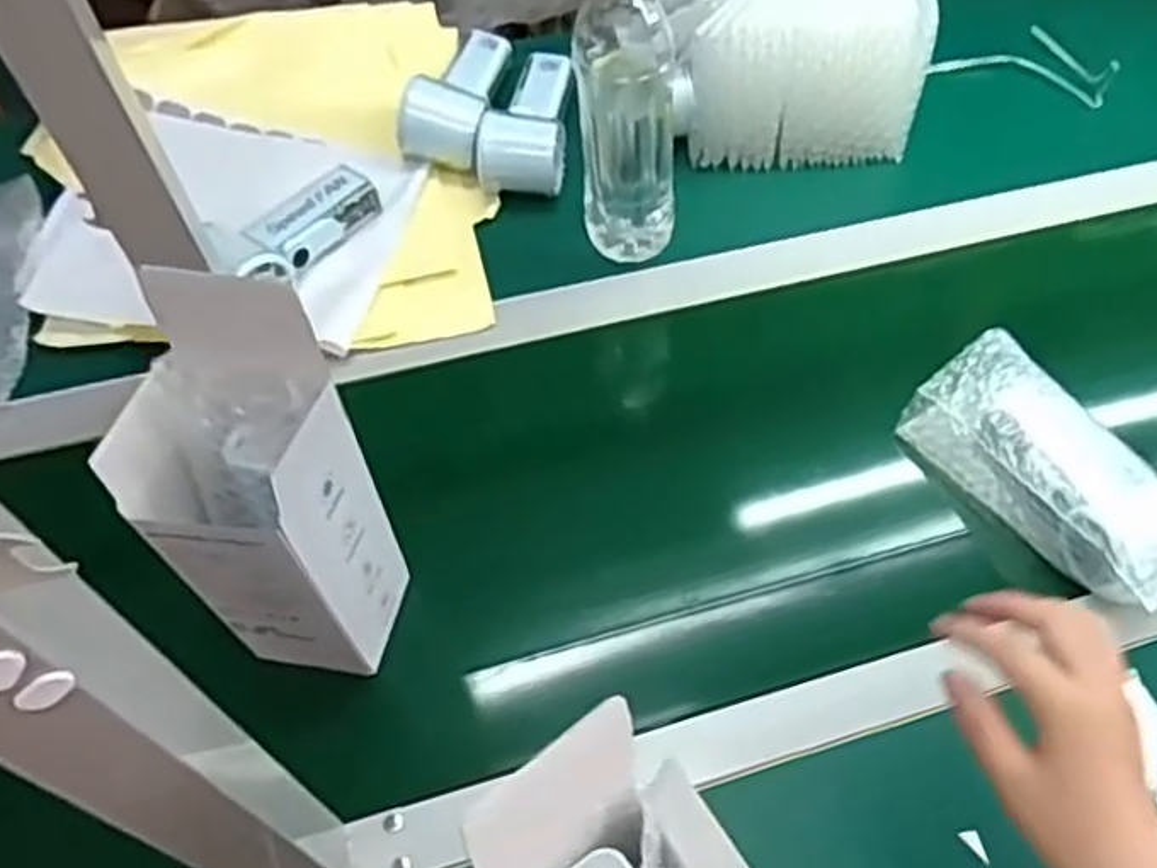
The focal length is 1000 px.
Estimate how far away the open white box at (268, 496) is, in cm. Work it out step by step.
Endpoints: (145, 266), (307, 666)
True size ≈ 22.0 cm
Apparent size = √((307 - 145)² + (666 - 266)²) = 432 px
Depth = focal length × true size / apparent size = 1000 × 22.0 / 432 = 50.9 cm
